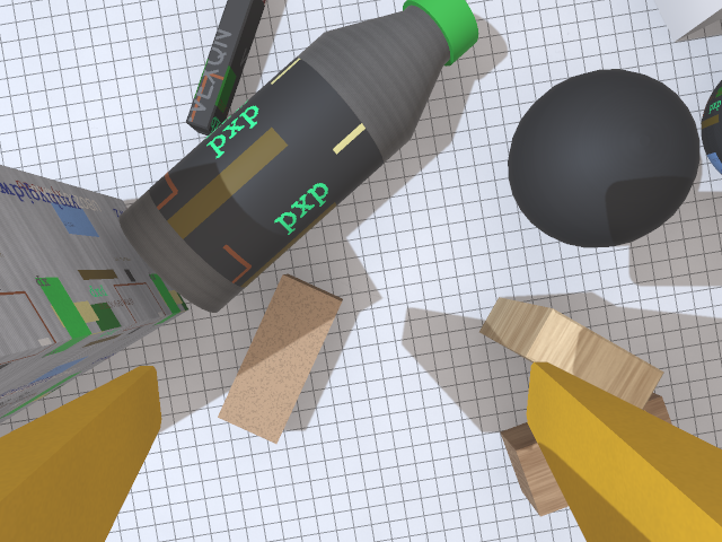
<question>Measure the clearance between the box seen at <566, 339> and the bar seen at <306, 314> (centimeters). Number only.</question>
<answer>6.3</answer>
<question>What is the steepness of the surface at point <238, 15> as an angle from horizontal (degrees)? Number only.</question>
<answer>1</answer>
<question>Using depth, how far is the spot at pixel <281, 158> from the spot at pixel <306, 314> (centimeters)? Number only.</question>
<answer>6.7</answer>
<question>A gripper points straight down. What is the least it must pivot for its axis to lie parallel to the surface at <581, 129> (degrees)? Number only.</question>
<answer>54</answer>
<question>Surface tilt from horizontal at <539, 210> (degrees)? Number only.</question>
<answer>77</answer>
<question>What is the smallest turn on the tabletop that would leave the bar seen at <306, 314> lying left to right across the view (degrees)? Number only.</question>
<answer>65</answer>
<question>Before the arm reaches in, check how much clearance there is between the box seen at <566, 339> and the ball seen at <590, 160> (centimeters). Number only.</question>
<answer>2.8</answer>
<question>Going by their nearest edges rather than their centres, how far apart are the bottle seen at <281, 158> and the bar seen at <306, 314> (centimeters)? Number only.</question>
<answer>0.7</answer>
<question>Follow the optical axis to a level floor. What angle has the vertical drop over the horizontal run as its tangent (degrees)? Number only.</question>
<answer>89</answer>
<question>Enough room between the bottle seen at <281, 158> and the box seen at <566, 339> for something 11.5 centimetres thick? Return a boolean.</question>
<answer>false</answer>
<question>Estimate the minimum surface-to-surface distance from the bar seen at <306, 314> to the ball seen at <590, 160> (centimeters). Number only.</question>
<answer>8.1</answer>
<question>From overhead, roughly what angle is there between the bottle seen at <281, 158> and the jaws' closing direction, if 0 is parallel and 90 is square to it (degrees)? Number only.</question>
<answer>42</answer>
